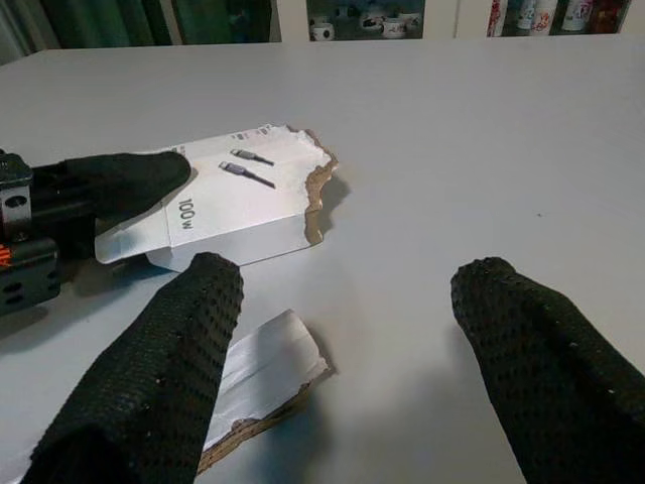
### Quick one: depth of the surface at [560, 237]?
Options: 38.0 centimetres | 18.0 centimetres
18.0 centimetres

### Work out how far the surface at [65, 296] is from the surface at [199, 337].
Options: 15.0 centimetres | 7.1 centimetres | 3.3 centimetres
15.0 centimetres

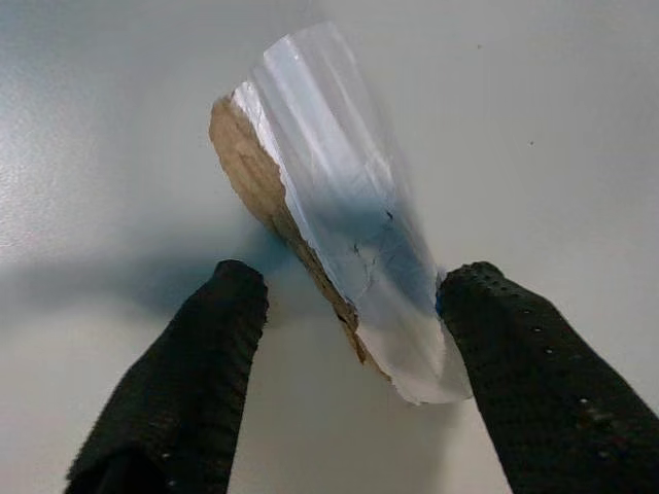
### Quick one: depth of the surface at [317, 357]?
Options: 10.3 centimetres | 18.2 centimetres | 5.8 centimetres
10.3 centimetres

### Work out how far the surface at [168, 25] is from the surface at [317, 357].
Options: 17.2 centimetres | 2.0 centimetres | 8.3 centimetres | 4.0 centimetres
8.3 centimetres

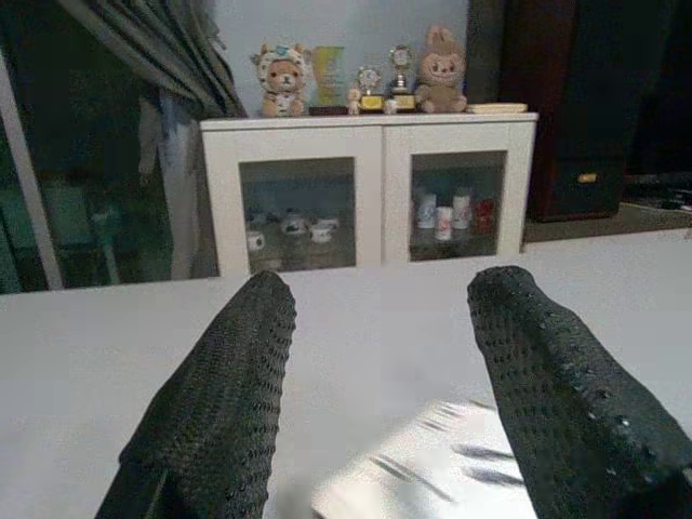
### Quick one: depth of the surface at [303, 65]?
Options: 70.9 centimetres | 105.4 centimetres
105.4 centimetres

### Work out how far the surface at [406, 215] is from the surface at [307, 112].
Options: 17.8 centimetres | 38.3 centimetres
38.3 centimetres

